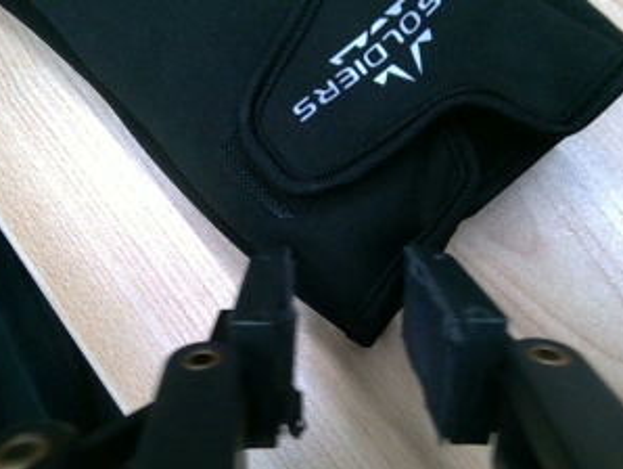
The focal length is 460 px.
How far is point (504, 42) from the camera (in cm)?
9.0
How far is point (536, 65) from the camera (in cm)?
8.7
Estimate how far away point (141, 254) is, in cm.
13.5
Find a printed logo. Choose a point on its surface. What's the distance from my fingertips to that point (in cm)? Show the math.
Where the fingertips would meet: at (346, 277), depth: about 11.2 cm
Printed logo: at (398, 32), depth: about 10.0 cm
Forward = object depth - fingertip depth = 10.0 - 11.2 = -1.2 cm
Right of the fingertips: about 1.1 cm
Down from the fingertips: about -5.5 cm
Total distance = sqrt(forward^2 + right^2 + down^2) = sqrt((-1.2)^2 + 1.1^2 + (-5.5)^2) = 5.7 cm
